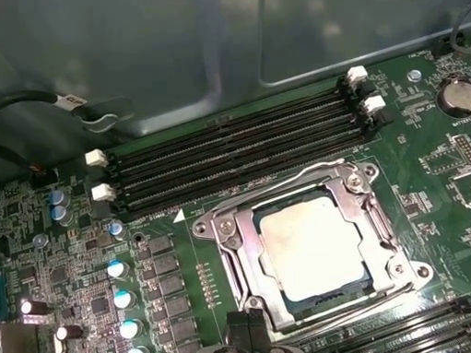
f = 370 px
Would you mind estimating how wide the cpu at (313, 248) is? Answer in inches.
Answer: ~1.9 inches.
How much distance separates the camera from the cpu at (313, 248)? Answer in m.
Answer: ~0.173 meters.
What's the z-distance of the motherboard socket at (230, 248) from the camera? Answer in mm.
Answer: ~180 millimeters.
